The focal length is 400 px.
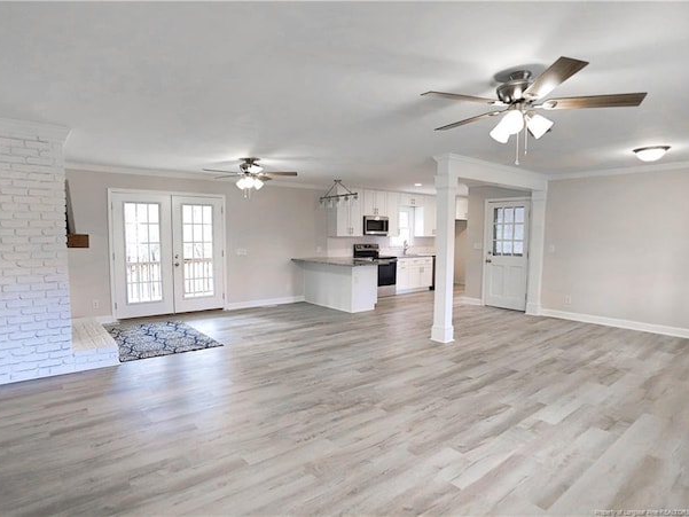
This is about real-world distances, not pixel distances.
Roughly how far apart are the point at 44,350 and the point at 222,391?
1.91 meters

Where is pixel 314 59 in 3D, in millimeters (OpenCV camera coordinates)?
(-170, -1145, 2321)

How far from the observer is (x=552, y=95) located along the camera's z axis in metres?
2.91

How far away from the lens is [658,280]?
18.7 feet

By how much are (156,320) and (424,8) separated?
6.24 metres

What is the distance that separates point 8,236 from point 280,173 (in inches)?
117

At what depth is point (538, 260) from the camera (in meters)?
6.94

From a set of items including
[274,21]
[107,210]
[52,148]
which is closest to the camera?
[274,21]

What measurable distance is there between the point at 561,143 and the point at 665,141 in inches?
42.2

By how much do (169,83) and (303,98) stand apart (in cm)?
91

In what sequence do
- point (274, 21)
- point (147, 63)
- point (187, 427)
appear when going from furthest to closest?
point (187, 427) → point (147, 63) → point (274, 21)

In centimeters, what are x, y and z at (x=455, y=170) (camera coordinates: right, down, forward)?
(139, -110, 503)

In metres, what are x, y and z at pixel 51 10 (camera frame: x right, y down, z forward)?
(-1.33, -1.12, 1.85)

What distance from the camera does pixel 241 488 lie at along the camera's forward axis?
227cm

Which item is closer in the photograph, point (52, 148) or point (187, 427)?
point (187, 427)

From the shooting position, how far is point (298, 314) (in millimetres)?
7037

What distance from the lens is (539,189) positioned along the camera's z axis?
22.0 feet

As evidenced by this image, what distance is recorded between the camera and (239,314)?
7.03m

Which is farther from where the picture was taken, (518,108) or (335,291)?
(335,291)

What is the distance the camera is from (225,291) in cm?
744

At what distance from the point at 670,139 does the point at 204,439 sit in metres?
5.22

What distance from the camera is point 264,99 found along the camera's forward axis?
3037mm

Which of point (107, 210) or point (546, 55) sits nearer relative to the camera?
point (546, 55)
